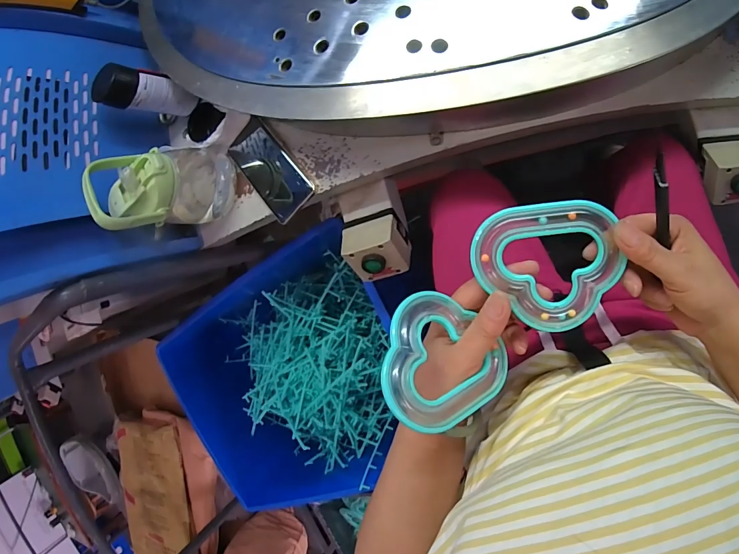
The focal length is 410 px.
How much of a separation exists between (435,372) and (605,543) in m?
0.17

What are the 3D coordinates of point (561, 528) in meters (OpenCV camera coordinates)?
(0.102, 0.137, 0.175)

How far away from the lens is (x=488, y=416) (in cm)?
37.6

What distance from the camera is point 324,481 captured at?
1042 mm

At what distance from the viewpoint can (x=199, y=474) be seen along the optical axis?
4.943ft

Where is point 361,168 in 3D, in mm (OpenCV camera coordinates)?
(-14, -149, 549)

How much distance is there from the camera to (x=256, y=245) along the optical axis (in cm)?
187.0

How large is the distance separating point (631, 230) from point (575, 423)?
0.15 meters

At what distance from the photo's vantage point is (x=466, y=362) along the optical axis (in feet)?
0.94

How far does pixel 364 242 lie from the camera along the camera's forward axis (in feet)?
1.94

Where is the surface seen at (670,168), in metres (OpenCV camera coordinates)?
(0.364, -0.154, 0.399)

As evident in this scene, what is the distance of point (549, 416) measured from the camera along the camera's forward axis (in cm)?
29.2

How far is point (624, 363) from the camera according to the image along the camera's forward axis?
11.27 inches

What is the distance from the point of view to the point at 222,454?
1.09 metres
